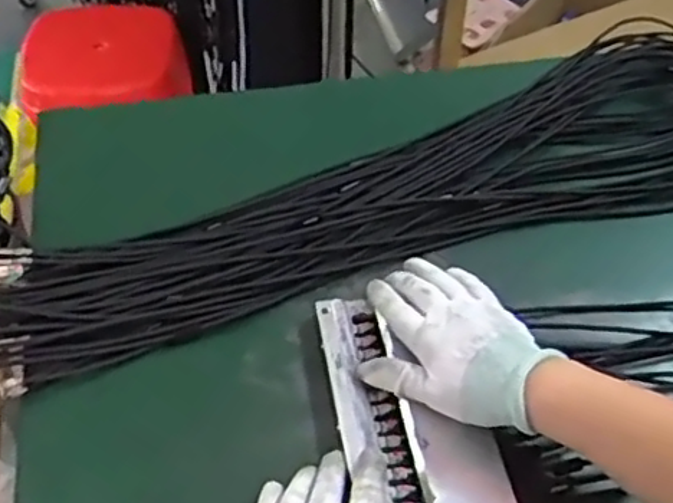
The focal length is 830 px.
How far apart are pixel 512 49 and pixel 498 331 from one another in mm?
1394

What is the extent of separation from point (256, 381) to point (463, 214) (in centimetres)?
23.0

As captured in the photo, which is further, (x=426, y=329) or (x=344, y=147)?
(x=344, y=147)

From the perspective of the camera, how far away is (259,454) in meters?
0.563

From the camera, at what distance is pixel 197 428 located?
1.885 feet

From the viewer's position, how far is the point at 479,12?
200.4cm

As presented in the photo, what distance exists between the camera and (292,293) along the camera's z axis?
0.646 meters

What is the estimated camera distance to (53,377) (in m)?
0.582

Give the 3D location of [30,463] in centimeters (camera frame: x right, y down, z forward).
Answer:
(-19.6, 13.6, 53.8)

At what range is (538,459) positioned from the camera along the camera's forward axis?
551 millimetres

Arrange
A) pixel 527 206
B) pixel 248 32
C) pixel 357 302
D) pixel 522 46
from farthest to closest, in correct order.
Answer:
pixel 522 46 → pixel 248 32 → pixel 527 206 → pixel 357 302

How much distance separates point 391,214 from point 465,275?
0.092 metres

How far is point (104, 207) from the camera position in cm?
88.4

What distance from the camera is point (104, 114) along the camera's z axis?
2.739 feet

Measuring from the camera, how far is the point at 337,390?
579 mm

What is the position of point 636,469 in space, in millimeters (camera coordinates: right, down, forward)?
(174, 126, 483)

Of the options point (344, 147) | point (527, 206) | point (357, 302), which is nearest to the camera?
point (357, 302)

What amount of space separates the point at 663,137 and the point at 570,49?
1.156 m

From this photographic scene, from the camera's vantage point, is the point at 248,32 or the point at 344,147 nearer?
the point at 344,147

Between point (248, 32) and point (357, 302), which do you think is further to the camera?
point (248, 32)

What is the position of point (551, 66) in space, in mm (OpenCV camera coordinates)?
(219, -188, 834)

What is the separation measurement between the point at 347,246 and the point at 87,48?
0.923m

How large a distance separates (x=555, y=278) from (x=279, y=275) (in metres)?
0.219
